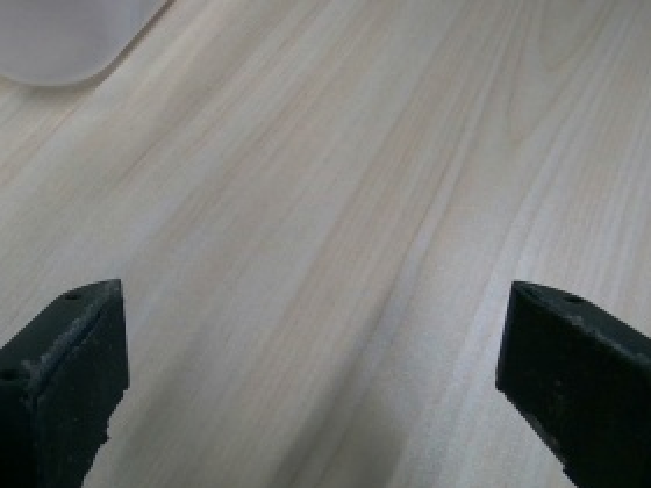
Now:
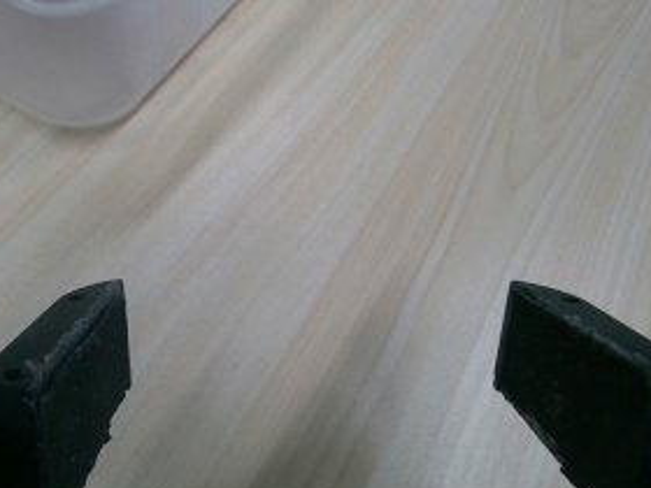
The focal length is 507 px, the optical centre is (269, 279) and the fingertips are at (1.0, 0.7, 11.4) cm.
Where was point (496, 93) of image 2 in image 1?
[497, 40]
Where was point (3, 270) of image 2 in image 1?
out of view
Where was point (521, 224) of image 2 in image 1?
[525, 180]
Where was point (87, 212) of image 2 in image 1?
[65, 178]
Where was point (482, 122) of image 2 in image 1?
[483, 71]
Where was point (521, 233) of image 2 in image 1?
[525, 190]
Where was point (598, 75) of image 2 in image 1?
[605, 20]
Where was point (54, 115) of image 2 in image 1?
[26, 73]
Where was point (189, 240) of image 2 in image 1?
[175, 205]
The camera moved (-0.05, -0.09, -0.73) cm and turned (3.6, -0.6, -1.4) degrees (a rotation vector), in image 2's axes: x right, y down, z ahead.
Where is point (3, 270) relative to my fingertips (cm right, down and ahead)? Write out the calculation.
Match in image 1: out of view, so can't triangulate
Depth: about 13.9 cm
Right of the camera = (x - centre x) * depth / focal length = (3 - 269) * 13.9 / 507 = -7.3 cm
Down from the camera = (y - centre y) * depth / focal length = (270 - 279) * 13.9 / 507 = -0.2 cm
From the fingertips = (right, down, depth) - fingertips = (-7.3, -0.2, 13.9) - (1.0, 0.7, 11.4) = (-8.3, -0.9, 2.5) cm
Between the fingers? no
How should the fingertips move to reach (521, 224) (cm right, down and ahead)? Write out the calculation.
Match in image 1: (525, 180)
Lens distortion: small
Corrected for the turn = (525, 180) rotated by (-3.6, 0.6, 1.4) degrees = (531, 219)
Shift in x = 531 - 521 = 10 px
Pixels from centre = 531 - 269 = 262 px
Depth = (focal length * move right - pixels from centre * move ahead) / shift = (507 * (-0.05) - 262 * (-0.73)) / 10 = (-25.35 - (-191.26)) / 10 = 165.91 / 10 = 16.6 cm
Right of the camera = (x - centre x) * depth / focal length = (521 - 269) * 16.6 / 507 = 8.3 cm
Down from the camera = (y - centre y) * depth / focal length = (224 - 279) * 16.6 / 507 = -1.8 cm
From the fingertips = (right, down, depth) - fingertips = (8.3, -1.8, 16.6) - (1.0, 0.7, 11.4) = (7.3, -2.5, 5.2) cm
Between the fingers? no
